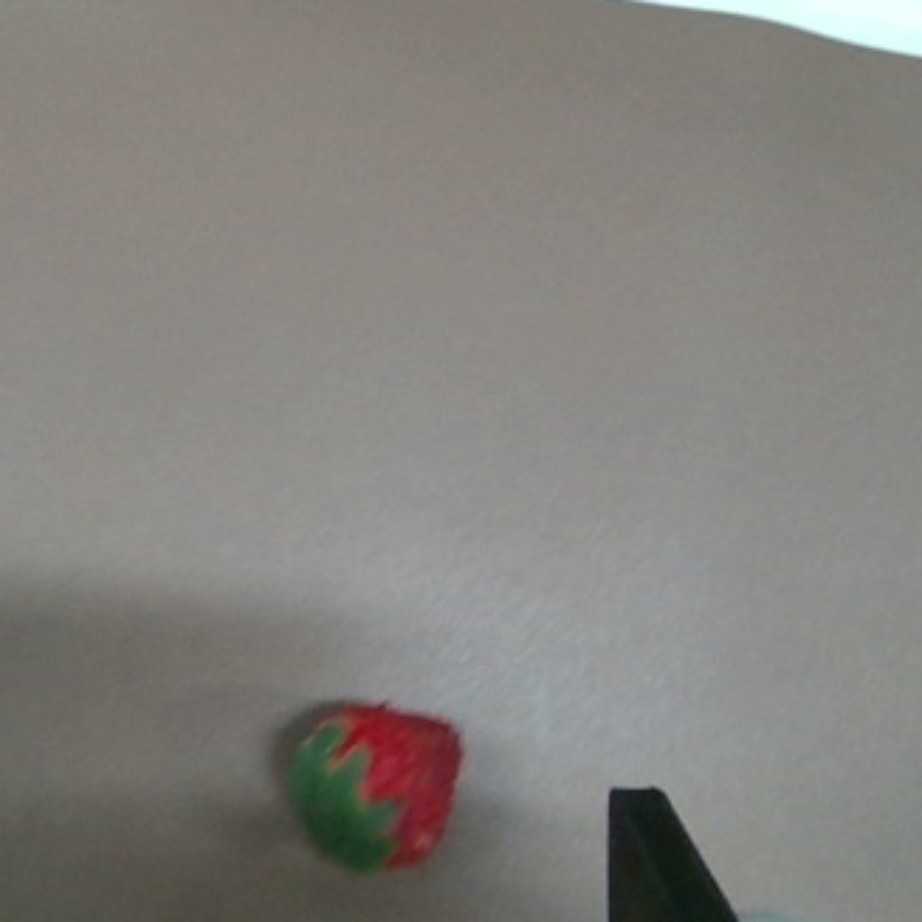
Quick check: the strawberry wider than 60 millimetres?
no
